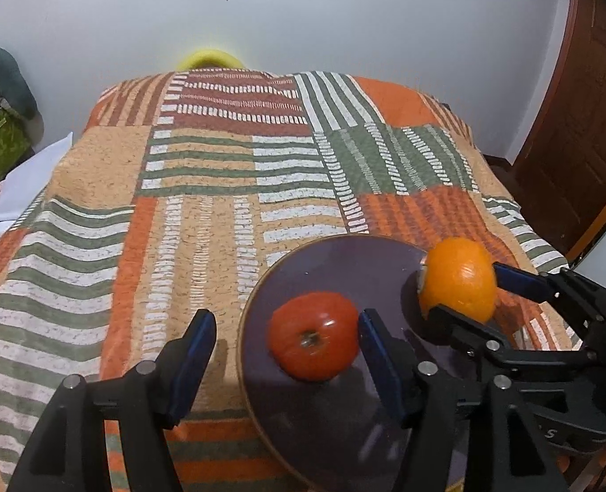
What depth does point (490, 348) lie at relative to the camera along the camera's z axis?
9.5 cm

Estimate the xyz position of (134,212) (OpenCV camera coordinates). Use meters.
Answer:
(-0.151, -0.030, 0.209)

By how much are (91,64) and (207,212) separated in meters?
1.162

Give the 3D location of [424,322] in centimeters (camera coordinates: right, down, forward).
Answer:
(8.6, 5.4, 17.3)

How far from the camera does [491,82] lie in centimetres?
112.2

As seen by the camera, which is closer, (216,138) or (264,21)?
(216,138)

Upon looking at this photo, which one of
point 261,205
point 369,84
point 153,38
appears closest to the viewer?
point 261,205

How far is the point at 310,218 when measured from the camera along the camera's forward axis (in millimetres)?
245

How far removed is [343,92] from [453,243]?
0.335m

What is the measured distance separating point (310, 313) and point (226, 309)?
2.97 inches

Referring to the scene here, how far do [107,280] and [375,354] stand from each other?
18.4 cm

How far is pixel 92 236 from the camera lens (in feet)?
0.603

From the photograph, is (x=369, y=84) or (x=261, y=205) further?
(x=369, y=84)

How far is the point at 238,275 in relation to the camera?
7.71 inches

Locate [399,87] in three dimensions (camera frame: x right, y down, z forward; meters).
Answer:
(0.176, -0.281, 0.407)

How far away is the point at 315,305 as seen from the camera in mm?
125

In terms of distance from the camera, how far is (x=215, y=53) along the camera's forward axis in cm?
84.0

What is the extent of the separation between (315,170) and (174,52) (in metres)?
1.004

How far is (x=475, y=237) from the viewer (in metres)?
0.252

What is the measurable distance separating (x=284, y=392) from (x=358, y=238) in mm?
126

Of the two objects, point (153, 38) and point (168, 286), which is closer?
point (168, 286)

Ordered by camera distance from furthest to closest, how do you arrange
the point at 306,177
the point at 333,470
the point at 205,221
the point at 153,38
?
the point at 153,38 → the point at 306,177 → the point at 205,221 → the point at 333,470

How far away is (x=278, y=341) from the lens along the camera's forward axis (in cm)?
12.3
